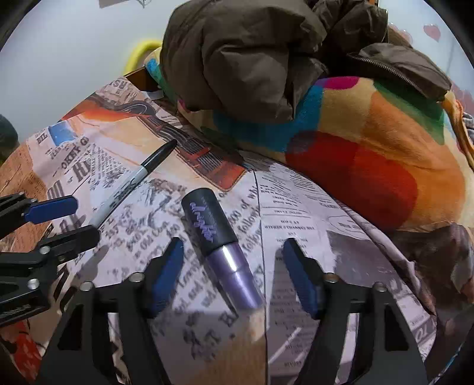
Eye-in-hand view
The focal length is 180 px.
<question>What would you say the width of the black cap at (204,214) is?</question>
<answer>22 mm</answer>
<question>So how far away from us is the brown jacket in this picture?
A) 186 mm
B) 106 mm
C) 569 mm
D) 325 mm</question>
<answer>B</answer>
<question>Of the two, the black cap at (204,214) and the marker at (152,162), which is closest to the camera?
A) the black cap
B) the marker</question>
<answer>A</answer>
